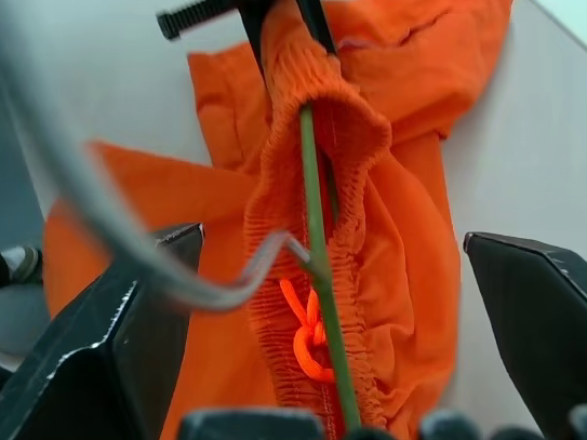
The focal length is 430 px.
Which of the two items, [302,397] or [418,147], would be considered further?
[418,147]

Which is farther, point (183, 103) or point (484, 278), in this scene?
point (183, 103)

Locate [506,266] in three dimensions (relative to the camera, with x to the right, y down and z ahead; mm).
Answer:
(43, 9, 84)

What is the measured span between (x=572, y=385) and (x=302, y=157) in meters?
0.083

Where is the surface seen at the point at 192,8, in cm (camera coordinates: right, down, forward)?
(-4.3, -9.0, 17.9)

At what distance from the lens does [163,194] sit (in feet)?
0.772

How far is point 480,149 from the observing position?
0.923 feet

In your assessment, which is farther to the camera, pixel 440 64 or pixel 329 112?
pixel 440 64

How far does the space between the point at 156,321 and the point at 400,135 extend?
0.198 m

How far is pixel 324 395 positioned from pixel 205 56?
0.251 meters

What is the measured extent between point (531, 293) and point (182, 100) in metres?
0.287

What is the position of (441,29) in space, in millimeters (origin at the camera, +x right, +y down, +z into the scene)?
(90, -115, 252)

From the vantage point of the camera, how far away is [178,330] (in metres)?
0.083

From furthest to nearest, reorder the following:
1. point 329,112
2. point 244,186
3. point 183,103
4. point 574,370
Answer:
point 183,103
point 244,186
point 329,112
point 574,370

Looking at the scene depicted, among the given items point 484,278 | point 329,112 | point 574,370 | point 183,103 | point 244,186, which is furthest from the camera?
point 183,103

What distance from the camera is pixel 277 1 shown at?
0.557ft

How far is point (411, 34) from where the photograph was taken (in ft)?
0.842

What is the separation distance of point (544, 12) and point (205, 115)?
0.871ft

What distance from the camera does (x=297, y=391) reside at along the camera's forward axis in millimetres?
124

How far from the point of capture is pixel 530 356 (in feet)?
0.247

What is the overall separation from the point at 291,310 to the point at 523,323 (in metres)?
0.067

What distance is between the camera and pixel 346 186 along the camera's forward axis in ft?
0.486

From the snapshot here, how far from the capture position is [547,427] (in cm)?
7.0
